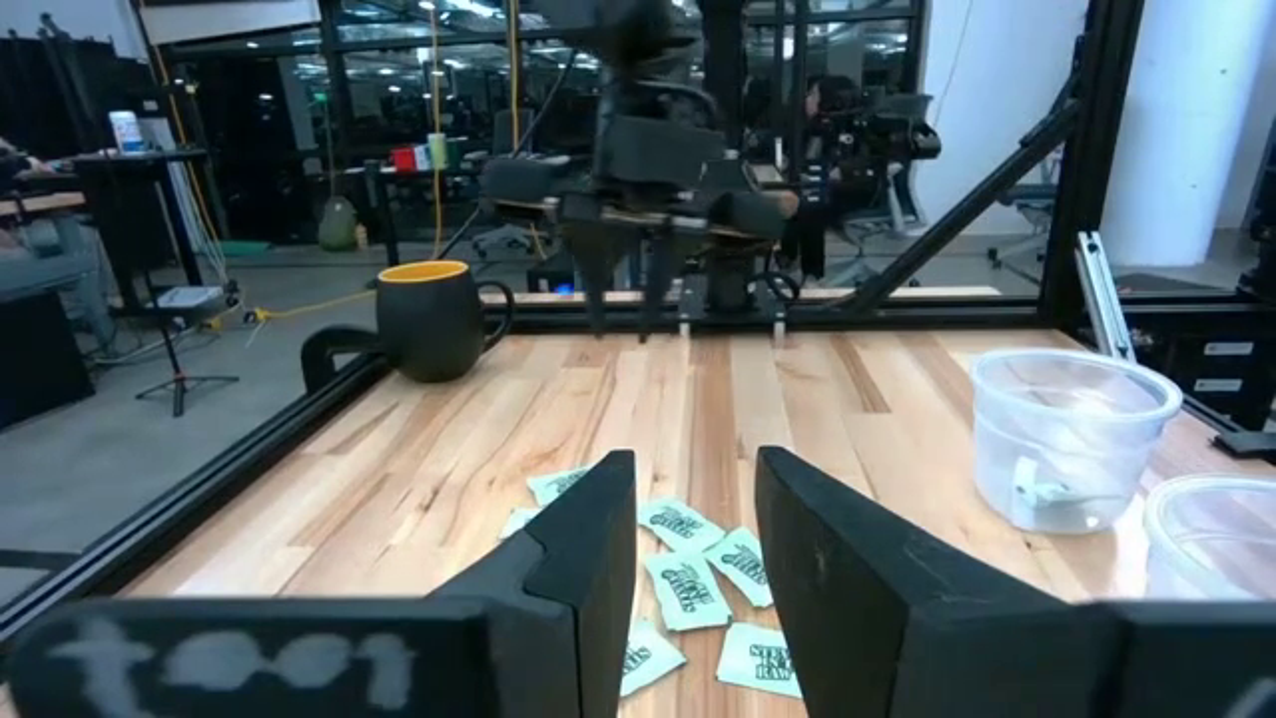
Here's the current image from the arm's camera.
### Does the pale packet at (688, 595) have a width below 0.06 meters? Write 1 for yes and 0 for no.
1

### In the camera's frame, what displacement brings the green-and-white packet at (732, 555) to where the pale packet at (688, 595) is? Give left/right, up/down and forward/back. Use m.
0.028 left / 0.012 down / 0.031 back

